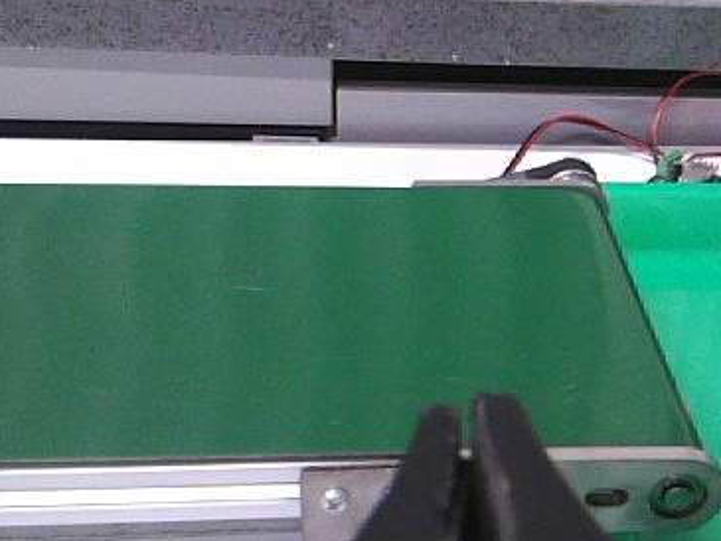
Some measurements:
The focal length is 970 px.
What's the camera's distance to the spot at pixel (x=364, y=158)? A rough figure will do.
around 566mm
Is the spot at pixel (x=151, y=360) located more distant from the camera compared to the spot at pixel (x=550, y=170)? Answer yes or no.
no
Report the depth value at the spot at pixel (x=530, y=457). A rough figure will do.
around 97mm
